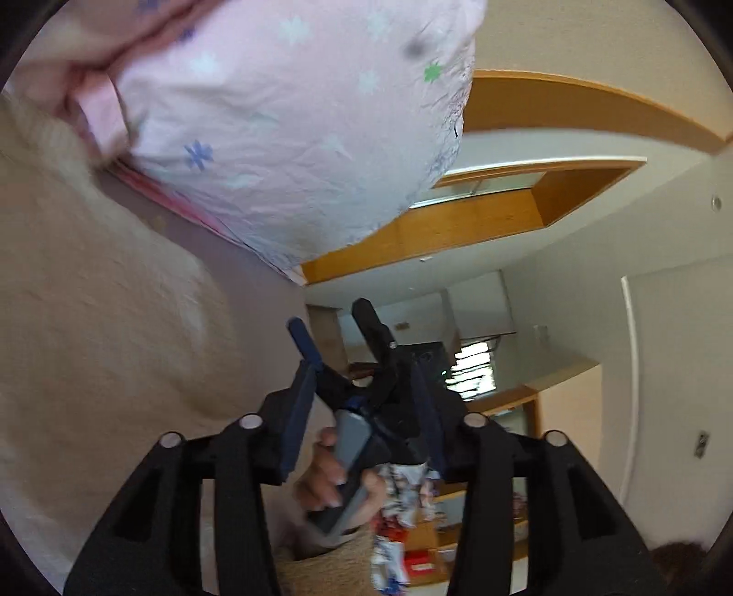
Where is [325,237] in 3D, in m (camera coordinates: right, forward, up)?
(-0.053, 0.372, 0.090)

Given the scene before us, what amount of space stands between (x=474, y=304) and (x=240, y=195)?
14.530ft

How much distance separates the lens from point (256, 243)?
0.330 metres

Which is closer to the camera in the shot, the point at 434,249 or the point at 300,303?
the point at 300,303

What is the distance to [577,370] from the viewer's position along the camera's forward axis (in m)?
2.076

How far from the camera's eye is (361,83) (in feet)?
0.536

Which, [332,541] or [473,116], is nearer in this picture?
[332,541]

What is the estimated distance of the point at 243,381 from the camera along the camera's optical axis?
0.282 metres

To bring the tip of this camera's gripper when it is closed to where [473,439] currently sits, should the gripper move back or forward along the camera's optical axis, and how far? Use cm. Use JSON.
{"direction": "back", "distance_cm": 5.9}

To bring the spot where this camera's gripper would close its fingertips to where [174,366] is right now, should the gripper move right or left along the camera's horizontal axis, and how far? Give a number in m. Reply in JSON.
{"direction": "left", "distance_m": 0.150}

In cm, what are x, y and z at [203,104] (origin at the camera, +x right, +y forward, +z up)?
(-10.2, 12.3, 12.6)

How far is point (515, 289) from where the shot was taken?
379.7 centimetres

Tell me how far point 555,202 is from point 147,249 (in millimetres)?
1910

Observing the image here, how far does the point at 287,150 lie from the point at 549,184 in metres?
1.815

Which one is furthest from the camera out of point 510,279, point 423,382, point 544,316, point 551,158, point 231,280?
point 510,279

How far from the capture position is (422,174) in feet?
1.127

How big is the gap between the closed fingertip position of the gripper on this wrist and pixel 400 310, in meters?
4.342

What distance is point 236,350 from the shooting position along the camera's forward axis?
0.942ft

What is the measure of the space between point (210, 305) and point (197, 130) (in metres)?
0.173

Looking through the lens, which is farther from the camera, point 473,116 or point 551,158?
point 551,158

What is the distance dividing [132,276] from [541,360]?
402.3 cm

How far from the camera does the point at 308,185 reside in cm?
24.4

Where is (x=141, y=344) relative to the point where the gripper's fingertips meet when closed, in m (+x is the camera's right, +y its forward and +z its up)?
(-0.155, 0.019, 0.006)

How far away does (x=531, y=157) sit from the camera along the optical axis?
0.626m

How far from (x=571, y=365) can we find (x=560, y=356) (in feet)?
1.080

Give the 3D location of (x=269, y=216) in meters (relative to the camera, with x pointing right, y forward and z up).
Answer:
(-0.098, 0.267, 0.089)

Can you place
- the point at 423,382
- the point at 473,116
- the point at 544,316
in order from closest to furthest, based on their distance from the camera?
the point at 423,382
the point at 473,116
the point at 544,316
